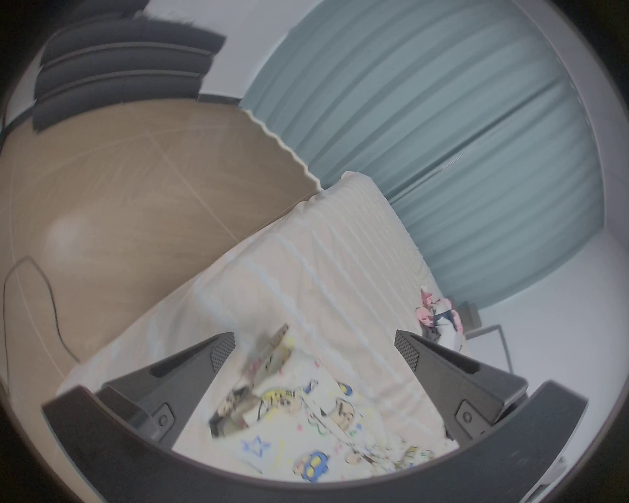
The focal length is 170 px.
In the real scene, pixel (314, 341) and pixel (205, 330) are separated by 14.3 centimetres, point to point.
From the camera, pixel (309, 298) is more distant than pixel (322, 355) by 3.9 centimetres.
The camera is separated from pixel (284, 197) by 107.2 centimetres.
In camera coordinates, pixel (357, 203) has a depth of 63.8 centimetres.
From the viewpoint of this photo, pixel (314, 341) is 22.3 centimetres away.
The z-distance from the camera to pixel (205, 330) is 14.5 centimetres.
